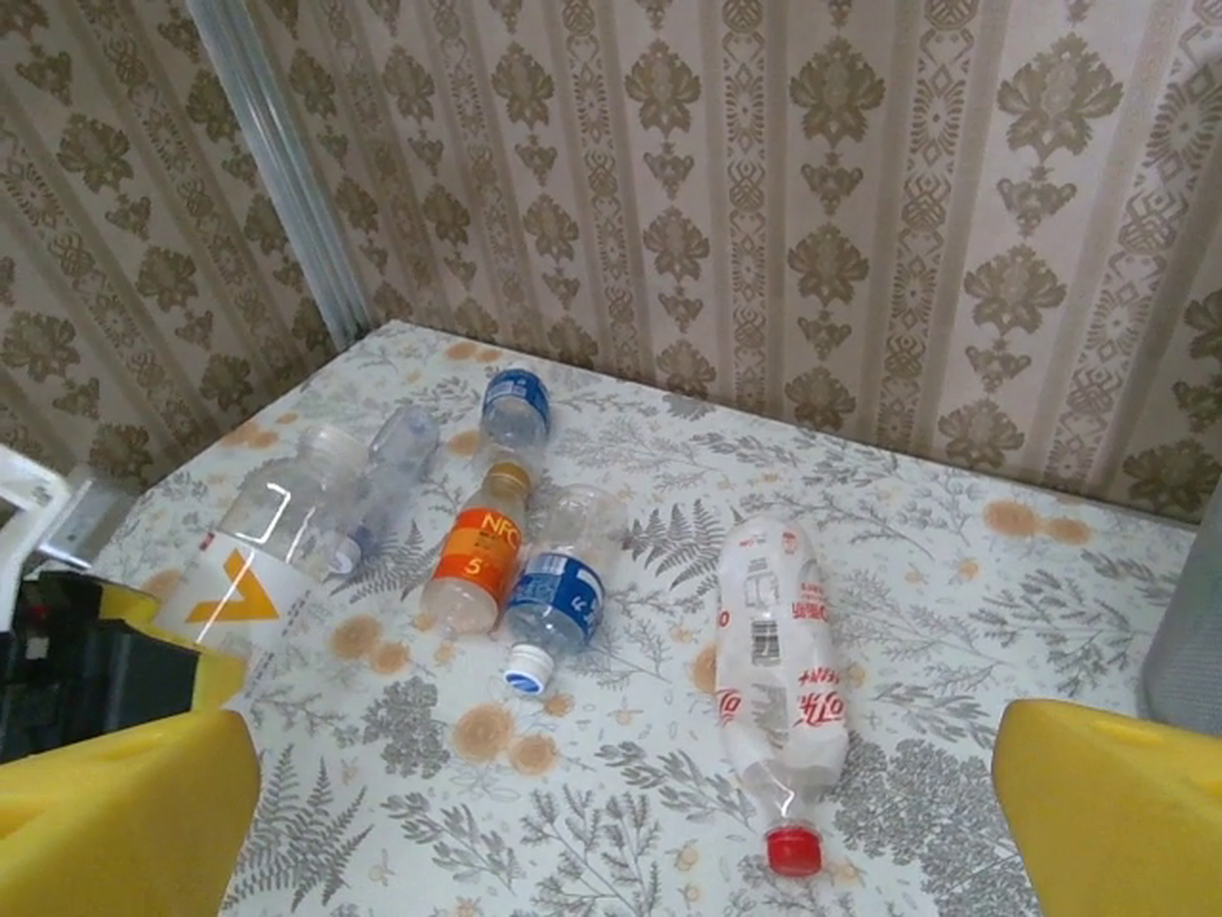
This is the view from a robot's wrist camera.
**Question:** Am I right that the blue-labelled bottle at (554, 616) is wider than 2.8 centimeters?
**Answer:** Yes

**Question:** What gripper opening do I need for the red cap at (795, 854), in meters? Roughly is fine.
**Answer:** Approximately 0.03 meters

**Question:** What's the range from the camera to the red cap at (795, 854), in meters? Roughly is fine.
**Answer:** Approximately 0.40 meters

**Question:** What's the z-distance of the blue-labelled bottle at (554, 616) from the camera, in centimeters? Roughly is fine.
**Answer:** Approximately 52 centimeters

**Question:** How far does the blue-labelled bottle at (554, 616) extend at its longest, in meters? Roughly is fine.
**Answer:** Approximately 0.16 meters

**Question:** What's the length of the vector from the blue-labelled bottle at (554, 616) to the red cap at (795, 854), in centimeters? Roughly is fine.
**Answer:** Approximately 21 centimeters

